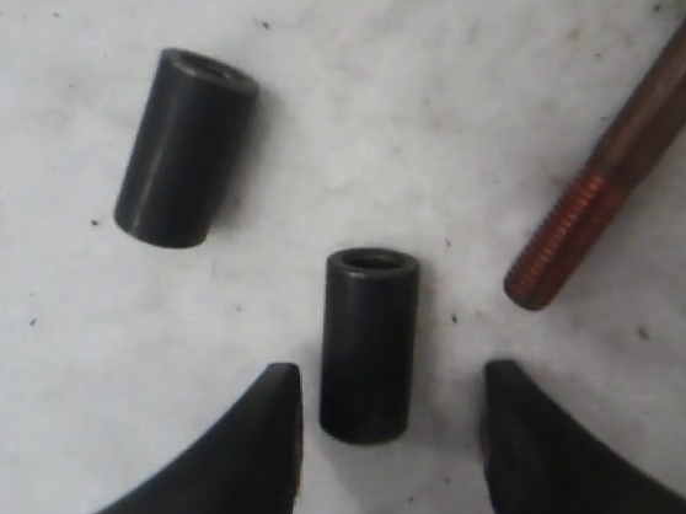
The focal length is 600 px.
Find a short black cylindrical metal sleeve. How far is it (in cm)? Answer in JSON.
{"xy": [201, 103], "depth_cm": 10.3}
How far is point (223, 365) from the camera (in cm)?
13.2
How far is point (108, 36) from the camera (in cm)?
11.9
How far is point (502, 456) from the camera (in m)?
0.10
